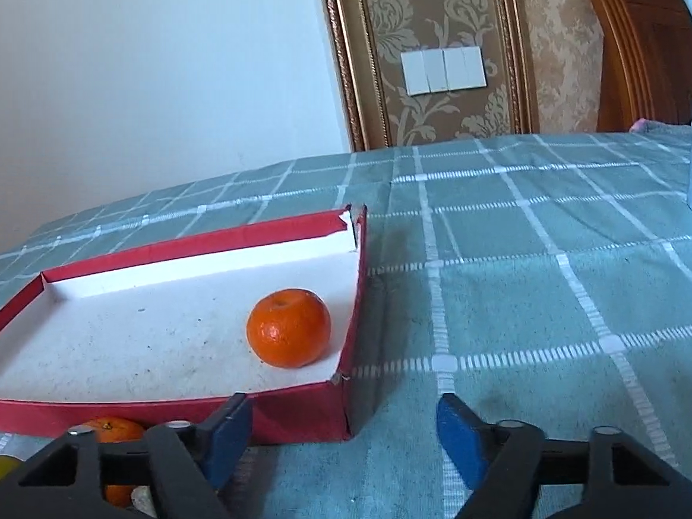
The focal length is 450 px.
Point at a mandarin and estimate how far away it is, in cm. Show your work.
Position in the image: (288, 326)
Edges: (245, 328), (331, 328)
Size in pixels = 331 − 245 = 86 px
Actual size ≈ 4.5 cm
Depth = focal length × actual size / size in pixels = 450 × 4.5 / 86 = 23.5 cm
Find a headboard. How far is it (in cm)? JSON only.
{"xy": [641, 49], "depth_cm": 73.3}
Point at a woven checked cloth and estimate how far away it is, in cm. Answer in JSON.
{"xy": [558, 316], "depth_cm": 22.8}
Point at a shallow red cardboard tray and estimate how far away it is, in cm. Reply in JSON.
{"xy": [290, 423], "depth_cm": 18.0}
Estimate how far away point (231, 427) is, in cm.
11.1
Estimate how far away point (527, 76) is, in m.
0.820
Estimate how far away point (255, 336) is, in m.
0.224
